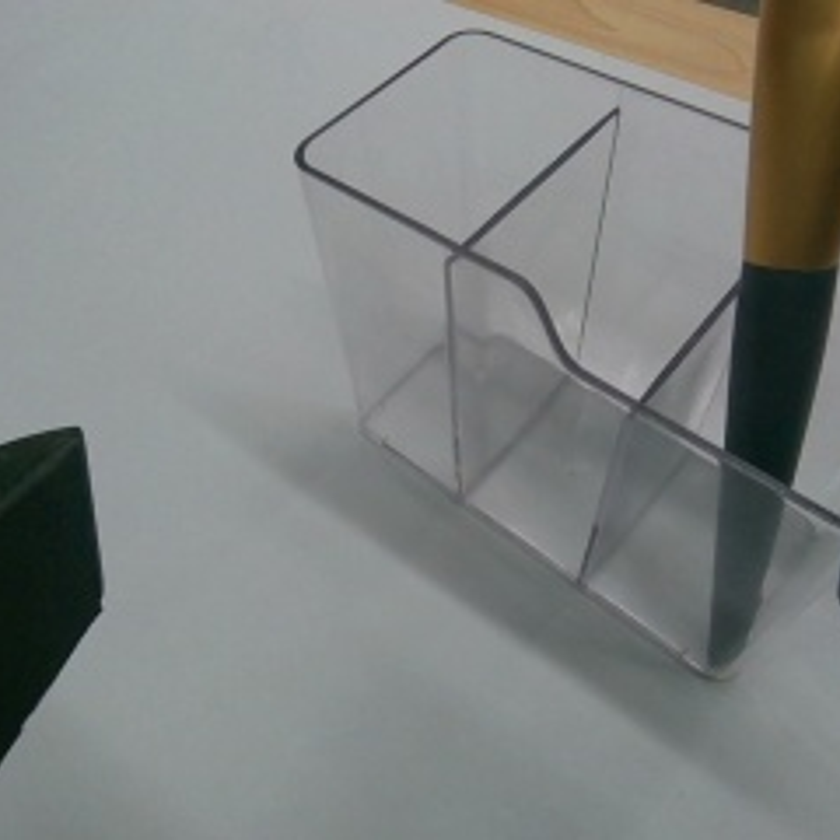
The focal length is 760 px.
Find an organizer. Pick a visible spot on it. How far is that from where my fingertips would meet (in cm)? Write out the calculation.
Where the fingertips would meet: pixel (454, 463), depth ≈ 11.2 cm
Organizer: pixel (526, 190), depth ≈ 15.3 cm
Forward = object depth − fingertip depth = 15.3 − 11.2 = 4.1 cm
Right of the fingertips ≈ 1.8 cm
Down from the fingertips ≈ -5.3 cm
Total distance = √(forward² + right² + down²) = √(4.1² + 1.8² + (-5.3)²) = 6.9 cm
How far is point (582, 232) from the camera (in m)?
0.18
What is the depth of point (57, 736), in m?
0.19
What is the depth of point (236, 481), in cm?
23.3
